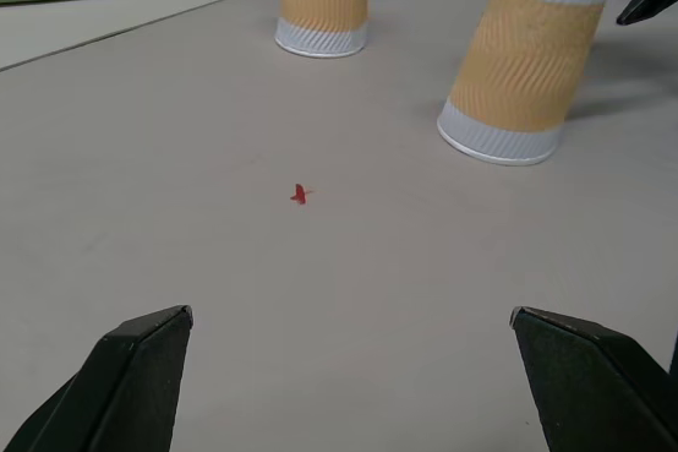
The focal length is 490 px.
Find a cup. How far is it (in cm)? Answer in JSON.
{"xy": [507, 107], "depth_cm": 26.0}
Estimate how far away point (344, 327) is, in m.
0.193
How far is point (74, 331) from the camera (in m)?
0.183
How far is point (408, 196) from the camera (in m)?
0.256
